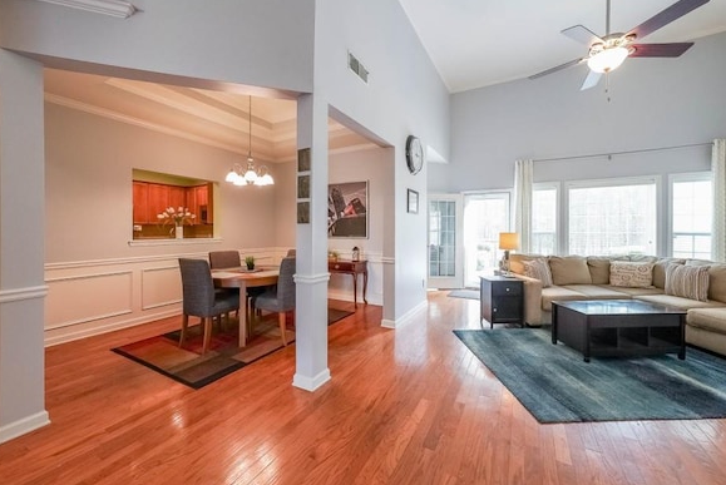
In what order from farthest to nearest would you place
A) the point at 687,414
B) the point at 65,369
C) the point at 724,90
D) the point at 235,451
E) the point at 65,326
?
the point at 724,90 → the point at 65,326 → the point at 65,369 → the point at 687,414 → the point at 235,451

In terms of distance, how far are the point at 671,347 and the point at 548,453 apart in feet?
7.11

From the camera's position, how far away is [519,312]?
4.00 m

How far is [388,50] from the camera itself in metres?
3.64

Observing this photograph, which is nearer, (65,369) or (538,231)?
(65,369)

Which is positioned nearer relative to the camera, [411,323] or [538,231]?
[411,323]

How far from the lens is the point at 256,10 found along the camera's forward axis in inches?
90.4

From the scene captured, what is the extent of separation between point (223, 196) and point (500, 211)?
5010mm

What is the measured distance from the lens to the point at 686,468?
65.9 inches

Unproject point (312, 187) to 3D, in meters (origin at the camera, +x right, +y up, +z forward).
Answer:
(-0.39, 0.44, 2.47)

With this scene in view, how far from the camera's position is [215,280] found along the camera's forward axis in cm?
340

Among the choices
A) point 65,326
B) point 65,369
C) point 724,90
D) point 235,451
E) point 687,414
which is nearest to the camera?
point 235,451

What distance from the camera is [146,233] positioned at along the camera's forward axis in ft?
17.9

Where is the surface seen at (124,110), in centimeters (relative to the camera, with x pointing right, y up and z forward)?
(-286, 159, 374)

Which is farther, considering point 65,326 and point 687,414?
point 65,326

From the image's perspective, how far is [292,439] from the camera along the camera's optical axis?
1.91 meters

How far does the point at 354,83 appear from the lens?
9.75 feet

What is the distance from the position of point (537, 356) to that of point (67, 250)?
16.8ft

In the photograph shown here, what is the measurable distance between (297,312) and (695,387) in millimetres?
3168

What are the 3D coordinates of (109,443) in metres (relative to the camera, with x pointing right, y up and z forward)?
(-1.47, -1.16, 1.88)

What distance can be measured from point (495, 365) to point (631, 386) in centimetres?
99

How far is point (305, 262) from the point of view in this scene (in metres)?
2.51

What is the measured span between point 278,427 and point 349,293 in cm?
354
